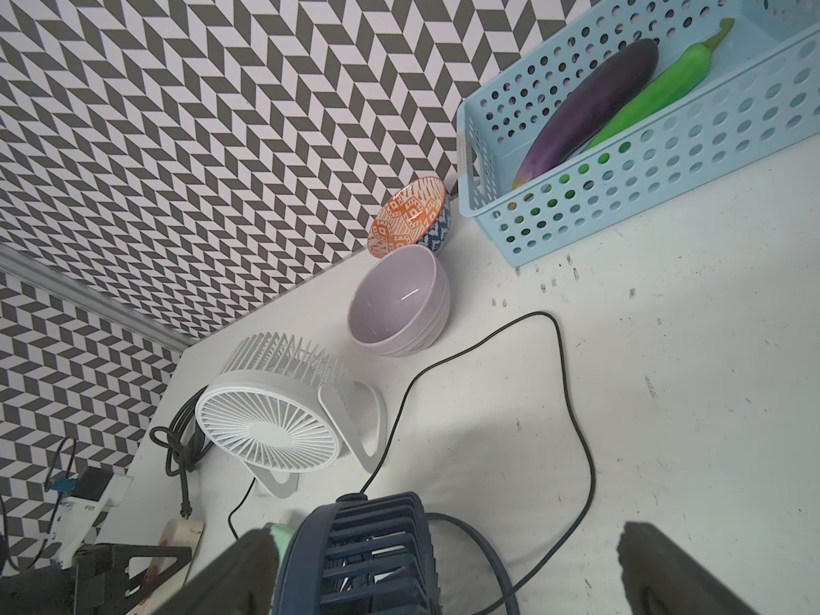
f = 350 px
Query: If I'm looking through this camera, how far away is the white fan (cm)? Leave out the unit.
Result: 29.7
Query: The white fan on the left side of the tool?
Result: yep
